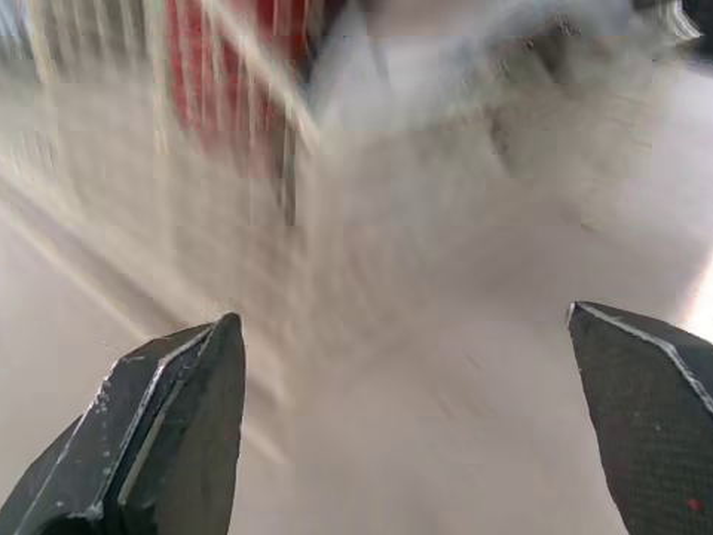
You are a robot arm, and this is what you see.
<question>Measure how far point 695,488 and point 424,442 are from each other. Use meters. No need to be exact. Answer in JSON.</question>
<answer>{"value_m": 0.12}</answer>
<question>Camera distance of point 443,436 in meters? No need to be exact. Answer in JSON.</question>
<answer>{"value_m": 0.19}</answer>
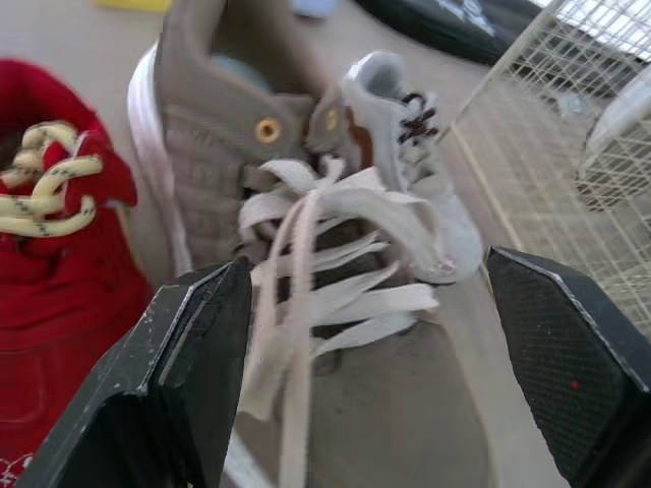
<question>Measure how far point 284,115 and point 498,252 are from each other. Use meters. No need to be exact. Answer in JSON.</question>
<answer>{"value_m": 0.09}</answer>
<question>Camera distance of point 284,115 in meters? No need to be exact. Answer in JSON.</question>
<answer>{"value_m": 0.15}</answer>
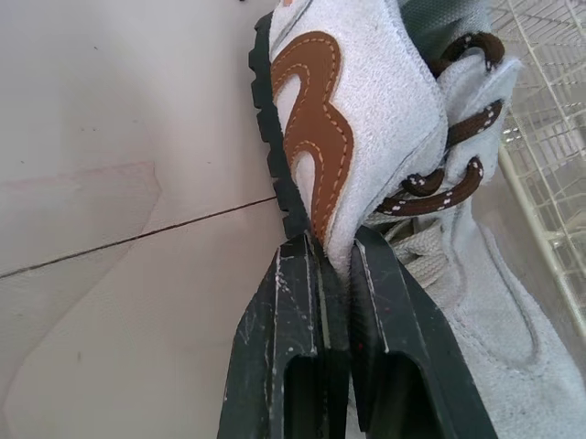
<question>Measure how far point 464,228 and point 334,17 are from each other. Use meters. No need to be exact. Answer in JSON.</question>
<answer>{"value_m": 0.07}</answer>
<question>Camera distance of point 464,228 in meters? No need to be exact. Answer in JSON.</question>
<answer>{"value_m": 0.11}</answer>
